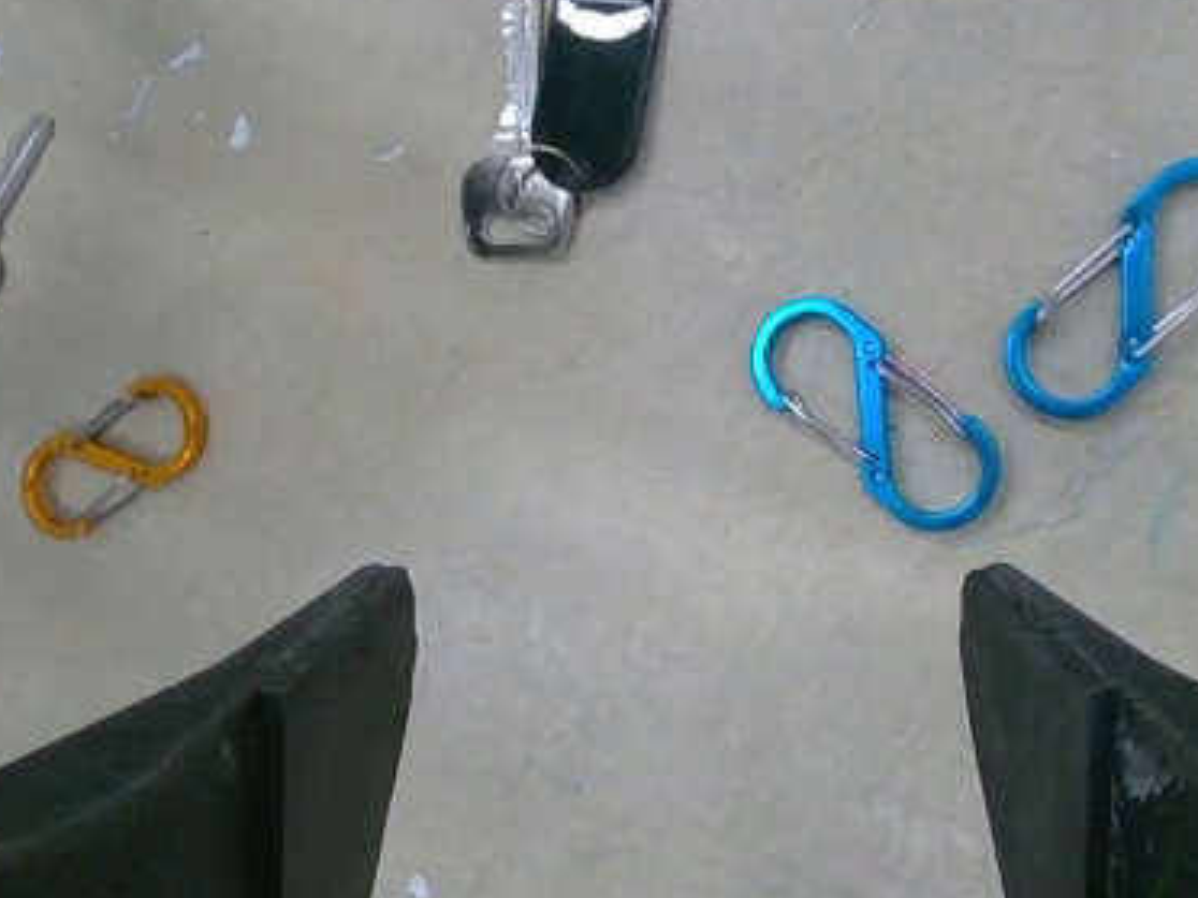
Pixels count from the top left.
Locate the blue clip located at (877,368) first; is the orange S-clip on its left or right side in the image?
left
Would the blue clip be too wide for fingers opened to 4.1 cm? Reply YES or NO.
NO
